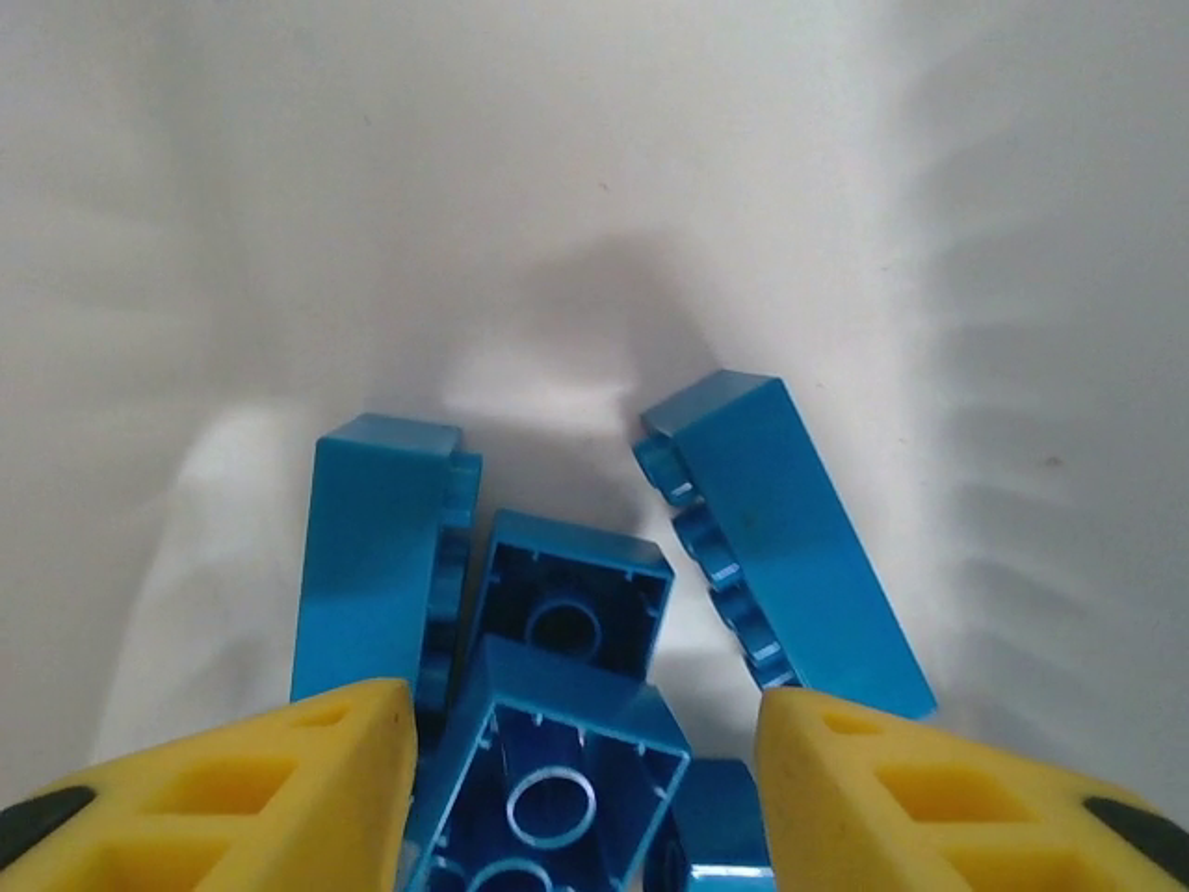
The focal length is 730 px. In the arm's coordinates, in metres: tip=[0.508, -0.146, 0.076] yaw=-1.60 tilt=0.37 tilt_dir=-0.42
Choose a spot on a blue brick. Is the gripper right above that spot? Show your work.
Blue brick: pixel (580, 593)
Where the gripper would land: (573, 671)
Offset right in the picture ~ 0.004 m
Offset up in the picture ~ 0.006 m
Picture right, in the arm's axes = (cos(yaw), sin(yaw)) = (cos(-1.60), sin(-1.60)) = (-0.029, -1.000)
Picture up, in the arm's axes = (-sin(yaw), cos(yaw)) = (1.000, -0.029)
Move = offset right * picture right + offset up * picture up = 0.004 * (-0.029, -1.000) + 0.006 * (1.000, -0.029) = (0.006, -0.004) m
New position = tip + move = (0.508, -0.146) + (0.006, -0.004) = (0.514, -0.150) m
Distance to move = sqrt(0.006**2 + (-0.004)**2) = 0.007 m
Lined up (within 0.02 m)? 0.007 < 0.02, so yes
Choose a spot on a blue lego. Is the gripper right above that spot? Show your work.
Blue lego: pixel (550, 779)
Where the gripper would land: (573, 671)
Offset right in the picture ~ -0.004 m
Offset up in the picture ~ -0.017 m
Picture right, in the arm's axes = (cos(yaw), sin(yaw)) = (cos(-1.60), sin(-1.60)) = (-0.029, -1.000)
Picture up, in the arm's axes = (-sin(yaw), cos(yaw)) = (1.000, -0.029)
Move = offset right * picture right + offset up * picture up = -0.004 * (-0.029, -1.000) + (-0.017) * (1.000, -0.029) = (-0.017, 0.004) m
New position = tip + move = (0.508, -0.146) + (-0.017, 0.004) = (0.491, -0.142) m
Distance to move = sqrt((-0.017)**2 + 0.004**2) = 0.017 m
Lined up (within 0.02 m)? 0.017 < 0.02, so yes
